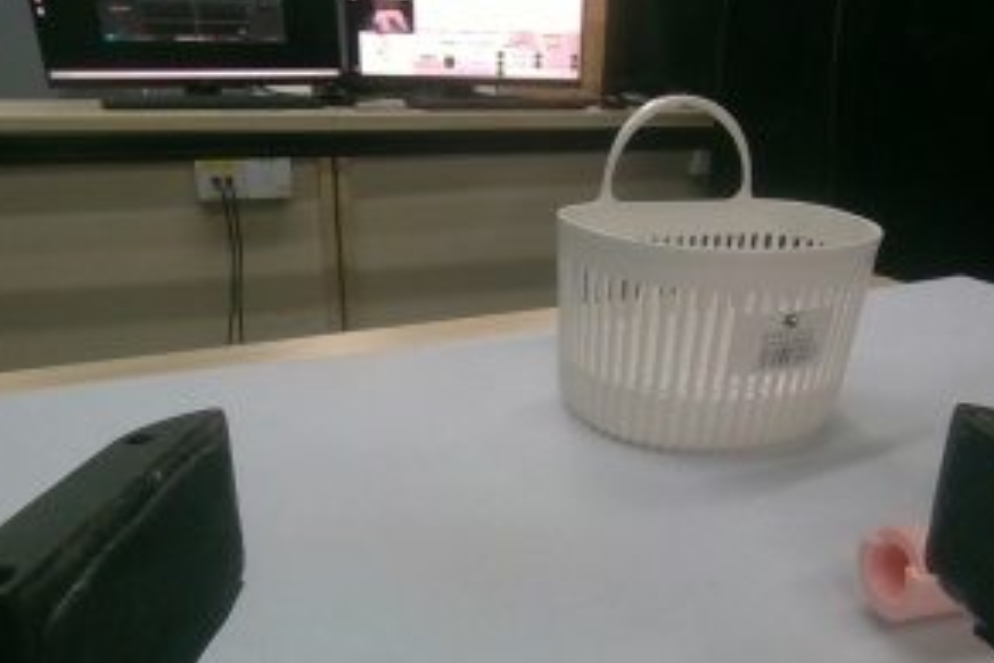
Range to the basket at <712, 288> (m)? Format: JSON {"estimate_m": 0.313}
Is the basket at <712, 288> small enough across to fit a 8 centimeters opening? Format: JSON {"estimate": false}
